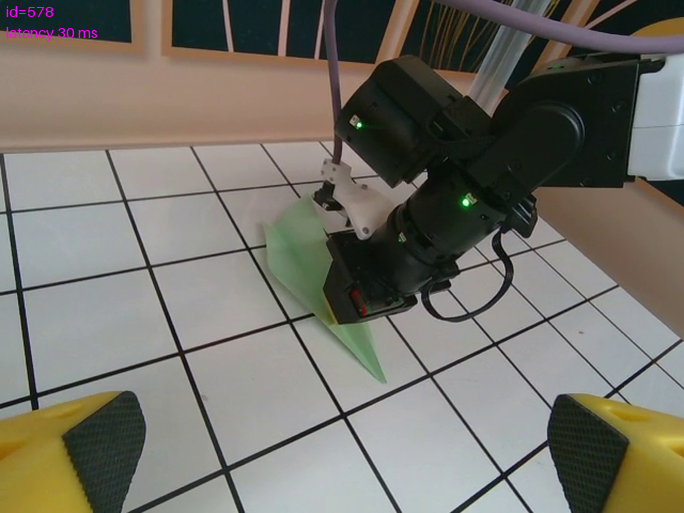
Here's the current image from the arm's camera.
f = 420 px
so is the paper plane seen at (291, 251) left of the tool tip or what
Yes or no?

Yes

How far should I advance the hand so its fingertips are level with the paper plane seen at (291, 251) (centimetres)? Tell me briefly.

Approximately 32.4 cm.

